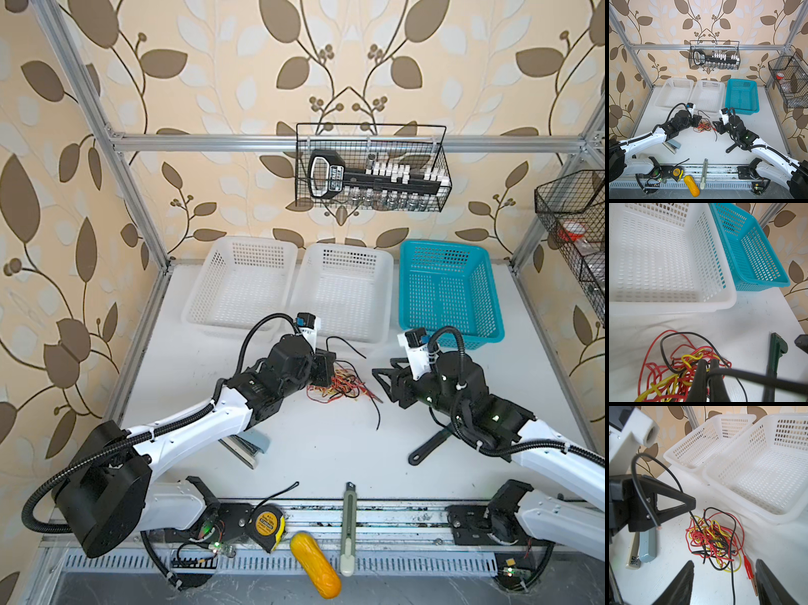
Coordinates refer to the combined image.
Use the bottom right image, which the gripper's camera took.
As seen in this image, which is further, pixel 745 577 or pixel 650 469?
pixel 650 469

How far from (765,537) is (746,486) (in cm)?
16.9

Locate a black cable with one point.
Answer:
[654,518]

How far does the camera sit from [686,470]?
364 millimetres

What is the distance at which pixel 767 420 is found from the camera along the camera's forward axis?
0.370 m

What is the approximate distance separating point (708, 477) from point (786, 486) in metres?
0.231

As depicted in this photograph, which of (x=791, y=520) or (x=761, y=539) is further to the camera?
(x=761, y=539)

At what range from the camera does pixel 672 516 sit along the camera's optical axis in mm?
175

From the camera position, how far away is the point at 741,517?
311mm

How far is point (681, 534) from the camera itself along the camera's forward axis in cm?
36.7

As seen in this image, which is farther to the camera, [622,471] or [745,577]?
[745,577]

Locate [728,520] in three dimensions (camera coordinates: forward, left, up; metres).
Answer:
(0.325, -0.061, -0.042)

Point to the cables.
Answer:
(713, 537)

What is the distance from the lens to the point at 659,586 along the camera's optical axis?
30.7cm

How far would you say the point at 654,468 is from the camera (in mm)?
691

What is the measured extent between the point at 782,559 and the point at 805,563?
43 mm

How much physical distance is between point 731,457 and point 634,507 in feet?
0.988

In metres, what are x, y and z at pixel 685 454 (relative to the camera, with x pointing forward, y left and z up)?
(0.548, 0.107, 0.230)

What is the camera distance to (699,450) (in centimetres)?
57.5
